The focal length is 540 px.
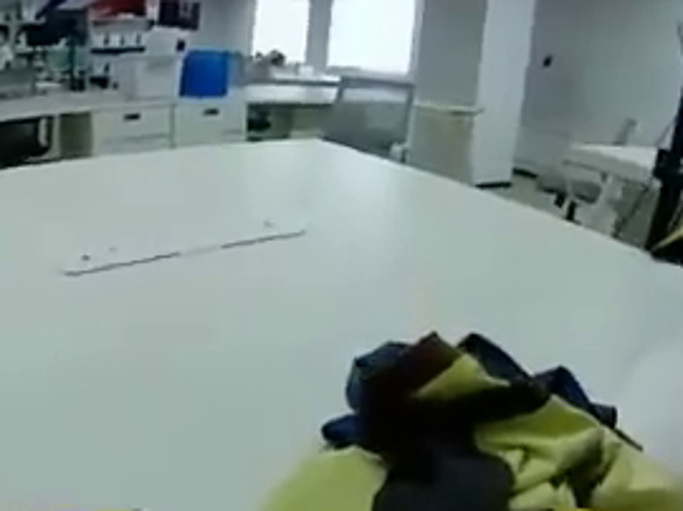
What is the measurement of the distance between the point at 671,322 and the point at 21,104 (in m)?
2.799

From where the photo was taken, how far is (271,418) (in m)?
0.313

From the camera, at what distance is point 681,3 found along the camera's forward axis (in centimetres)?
372.6

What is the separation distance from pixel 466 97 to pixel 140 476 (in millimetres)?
4519

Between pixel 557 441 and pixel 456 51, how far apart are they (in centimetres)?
461.1

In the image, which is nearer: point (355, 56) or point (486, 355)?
point (486, 355)

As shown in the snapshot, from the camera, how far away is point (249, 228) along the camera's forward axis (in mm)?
656

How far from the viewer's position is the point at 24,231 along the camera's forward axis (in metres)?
0.590

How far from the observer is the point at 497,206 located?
89.1cm

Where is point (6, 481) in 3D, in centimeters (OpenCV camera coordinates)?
(-18.3, 11.9, 22.8)

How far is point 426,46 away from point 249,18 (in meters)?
2.957

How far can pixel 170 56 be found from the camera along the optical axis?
7.990ft

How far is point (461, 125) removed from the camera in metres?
4.012

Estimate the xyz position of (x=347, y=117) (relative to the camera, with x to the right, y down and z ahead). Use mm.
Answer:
(35, -763, 2888)

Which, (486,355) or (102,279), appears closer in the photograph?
(486,355)

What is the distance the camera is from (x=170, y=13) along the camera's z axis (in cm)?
493.6

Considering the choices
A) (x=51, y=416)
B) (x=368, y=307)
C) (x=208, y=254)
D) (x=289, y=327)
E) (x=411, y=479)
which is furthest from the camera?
(x=208, y=254)

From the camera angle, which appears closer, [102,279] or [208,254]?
[102,279]

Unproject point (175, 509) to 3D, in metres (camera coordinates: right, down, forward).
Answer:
(-0.083, 0.125, 0.234)

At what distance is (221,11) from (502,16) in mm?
3928

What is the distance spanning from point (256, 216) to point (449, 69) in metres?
4.186

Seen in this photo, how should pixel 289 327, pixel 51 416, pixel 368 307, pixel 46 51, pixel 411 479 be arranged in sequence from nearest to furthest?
pixel 411 479, pixel 51 416, pixel 289 327, pixel 368 307, pixel 46 51

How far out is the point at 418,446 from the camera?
8.61 inches
